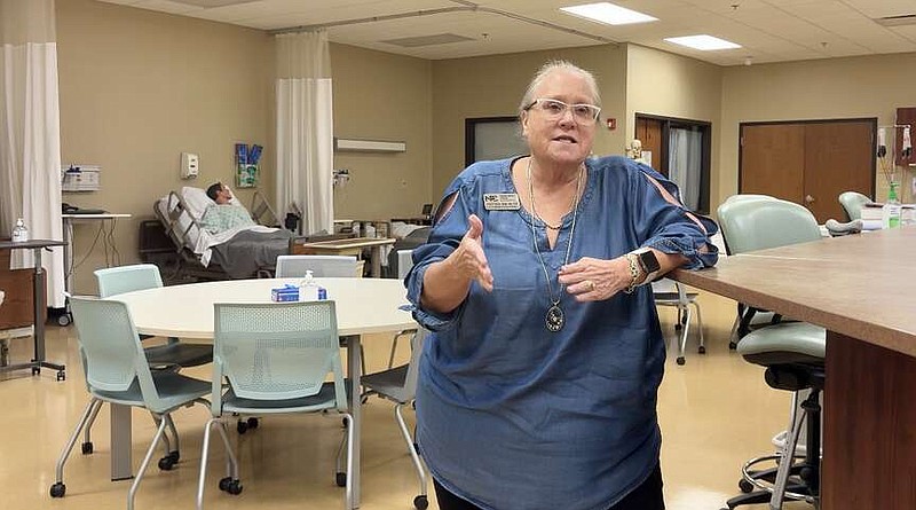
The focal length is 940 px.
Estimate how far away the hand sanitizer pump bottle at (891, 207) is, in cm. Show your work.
Endpoints: (893, 181), (892, 228)
Physical span ≈ 26.4 cm
Span in the image = √((893 − 892)² + (228 − 181)²) = 47 px
Depth = focal length × physical span ÷ span in the image = 940 × 26.4 ÷ 47 = 528.0 cm
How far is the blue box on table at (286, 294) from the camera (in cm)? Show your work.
Endpoints: (271, 293), (299, 292)
Physical span ≈ 11.9 cm
Span in the image = √((299 − 271)² + (293 − 292)²) = 28 px
Depth = focal length × physical span ÷ span in the image = 940 × 11.9 ÷ 28 = 399.5 cm
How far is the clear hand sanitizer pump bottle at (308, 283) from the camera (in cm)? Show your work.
Endpoints: (309, 270), (309, 301)
Physical span ≈ 14.2 cm
Span in the image = 301 − 270 = 31 px
Depth = focal length × physical span ÷ span in the image = 940 × 14.2 ÷ 31 = 430.6 cm
